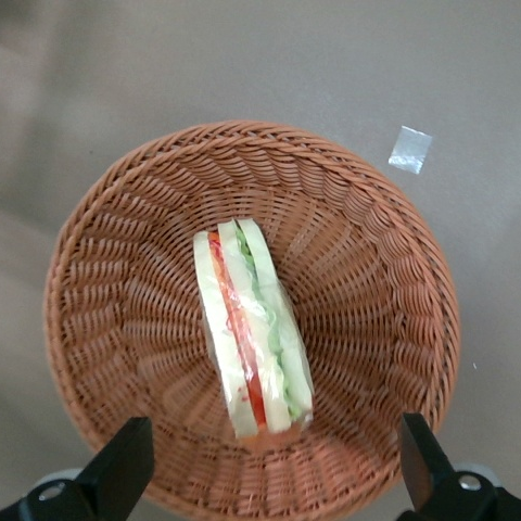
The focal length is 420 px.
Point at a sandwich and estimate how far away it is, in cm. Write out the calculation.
Location: (254, 337)
Edges: (210, 339), (293, 315)
Size in pixels = sqrt((293 - 210)**2 + (339 - 315)**2) = 86 px
Physical size ~ 5.1 cm
Depth = focal length * physical size / size in pixels = 420 * 5.1 / 86 = 24.9 cm
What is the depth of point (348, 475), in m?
0.310
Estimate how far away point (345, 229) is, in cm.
31.9
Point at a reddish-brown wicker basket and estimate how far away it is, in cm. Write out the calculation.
Location: (363, 270)
Edges: (46, 320), (457, 320)
Size in pixels = 457 - 46 = 411 px
Physical size ~ 28.9 cm
Depth = focal length * physical size / size in pixels = 420 * 28.9 / 411 = 29.5 cm
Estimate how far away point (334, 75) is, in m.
0.316
